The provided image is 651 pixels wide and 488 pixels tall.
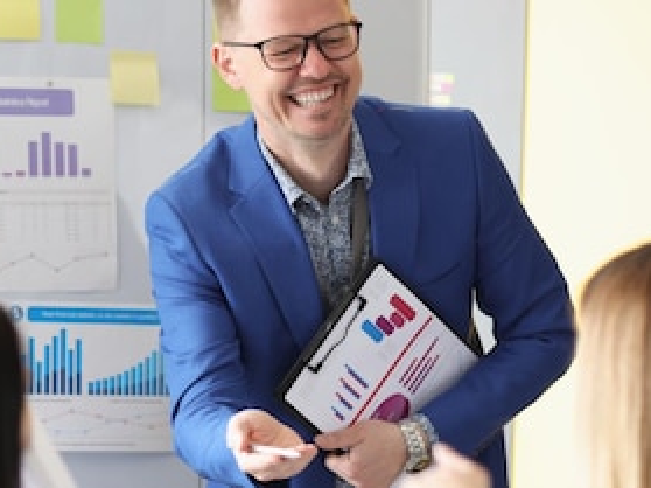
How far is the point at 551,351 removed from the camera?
3.09 meters

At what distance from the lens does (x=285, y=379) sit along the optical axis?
299cm

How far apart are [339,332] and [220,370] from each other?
0.19 metres

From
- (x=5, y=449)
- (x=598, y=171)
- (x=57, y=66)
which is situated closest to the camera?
(x=5, y=449)

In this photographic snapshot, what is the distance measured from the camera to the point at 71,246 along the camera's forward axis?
3.57 meters

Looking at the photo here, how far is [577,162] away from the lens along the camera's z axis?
205 inches

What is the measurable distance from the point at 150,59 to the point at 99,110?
0.14 meters

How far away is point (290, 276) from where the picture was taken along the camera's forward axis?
3.02 metres

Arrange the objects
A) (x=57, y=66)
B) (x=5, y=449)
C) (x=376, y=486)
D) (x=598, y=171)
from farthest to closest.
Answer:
1. (x=598, y=171)
2. (x=57, y=66)
3. (x=376, y=486)
4. (x=5, y=449)

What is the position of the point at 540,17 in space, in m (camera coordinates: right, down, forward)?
(0.59, -0.63, 5.39)

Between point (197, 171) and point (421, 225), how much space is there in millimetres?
374

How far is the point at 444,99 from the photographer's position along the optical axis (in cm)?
580

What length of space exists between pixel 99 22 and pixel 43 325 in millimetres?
569

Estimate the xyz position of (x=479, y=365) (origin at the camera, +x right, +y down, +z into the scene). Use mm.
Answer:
(243, 192, 3077)

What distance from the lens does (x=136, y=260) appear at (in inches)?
143

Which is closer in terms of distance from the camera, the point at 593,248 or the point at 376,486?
the point at 376,486

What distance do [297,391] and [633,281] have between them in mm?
1014

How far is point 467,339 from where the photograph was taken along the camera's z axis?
3153 millimetres

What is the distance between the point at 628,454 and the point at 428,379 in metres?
1.16

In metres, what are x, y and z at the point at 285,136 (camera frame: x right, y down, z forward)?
(-0.06, -0.17, 3.07)

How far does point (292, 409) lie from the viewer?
9.78 ft

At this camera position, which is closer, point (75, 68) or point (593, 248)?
point (75, 68)

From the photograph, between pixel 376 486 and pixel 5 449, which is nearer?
pixel 5 449
